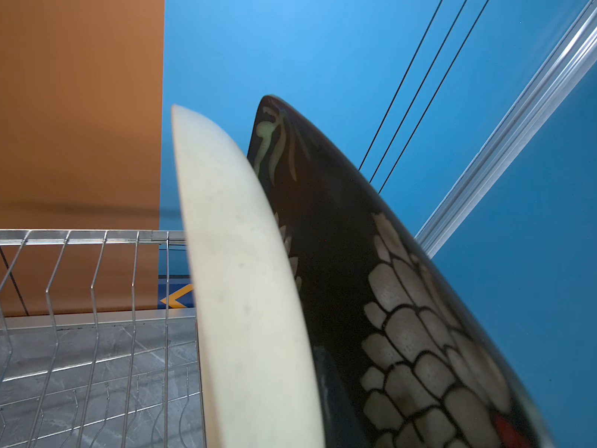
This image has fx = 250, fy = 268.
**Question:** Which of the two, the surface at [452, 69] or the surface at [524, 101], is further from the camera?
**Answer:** surface at [524, 101]

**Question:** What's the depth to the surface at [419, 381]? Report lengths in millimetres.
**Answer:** 85

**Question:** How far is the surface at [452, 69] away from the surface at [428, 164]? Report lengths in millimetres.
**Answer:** 160

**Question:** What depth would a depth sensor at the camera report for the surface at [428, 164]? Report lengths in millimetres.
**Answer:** 497

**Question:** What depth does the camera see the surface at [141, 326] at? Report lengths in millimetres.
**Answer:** 483

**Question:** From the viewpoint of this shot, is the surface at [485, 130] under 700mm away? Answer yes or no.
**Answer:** Yes

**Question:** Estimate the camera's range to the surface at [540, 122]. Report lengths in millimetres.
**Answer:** 445

